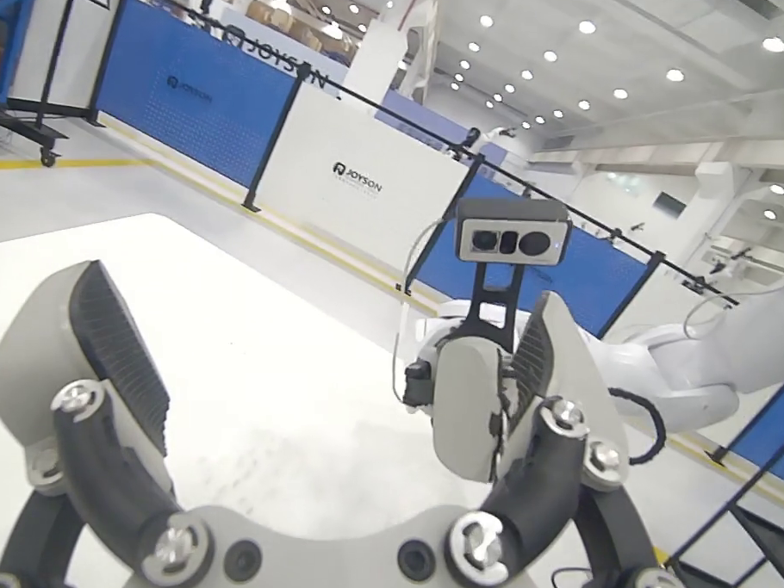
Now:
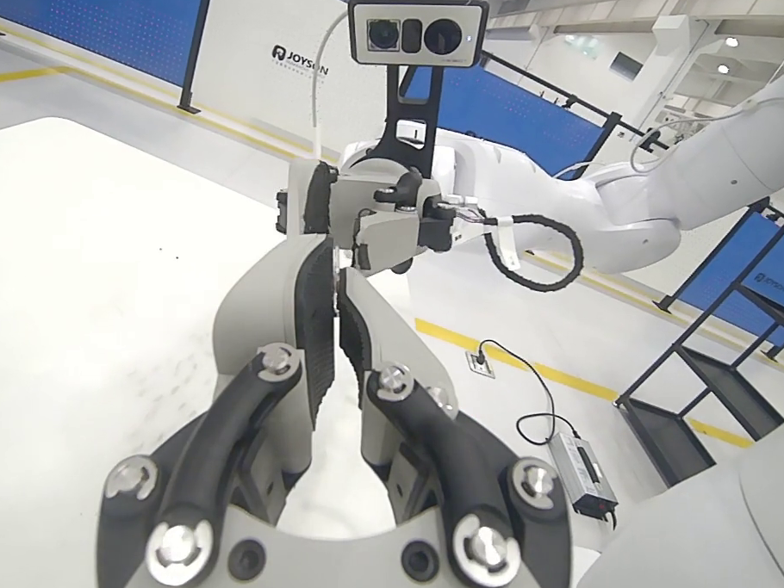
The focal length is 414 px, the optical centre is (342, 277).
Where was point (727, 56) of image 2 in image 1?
[773, 203]
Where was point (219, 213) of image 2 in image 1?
[282, 315]
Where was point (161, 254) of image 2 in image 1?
[231, 348]
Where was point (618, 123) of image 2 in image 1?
[662, 261]
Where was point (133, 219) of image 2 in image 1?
[210, 313]
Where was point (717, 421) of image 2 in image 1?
out of view
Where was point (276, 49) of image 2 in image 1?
[338, 165]
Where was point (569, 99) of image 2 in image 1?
[611, 233]
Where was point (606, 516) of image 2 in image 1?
out of view
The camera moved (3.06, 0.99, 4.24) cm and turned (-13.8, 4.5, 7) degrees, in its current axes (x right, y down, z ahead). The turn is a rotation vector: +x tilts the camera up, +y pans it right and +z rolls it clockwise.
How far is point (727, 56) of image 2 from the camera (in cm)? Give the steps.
Same point in image 1: (773, 203)
Lens distortion: too large to triangulate
Depth by eye ≈ 466.4 cm
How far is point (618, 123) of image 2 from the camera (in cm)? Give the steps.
Same point in image 1: (662, 261)
Lens distortion: too large to triangulate
Depth by eye ≈ 304.4 cm
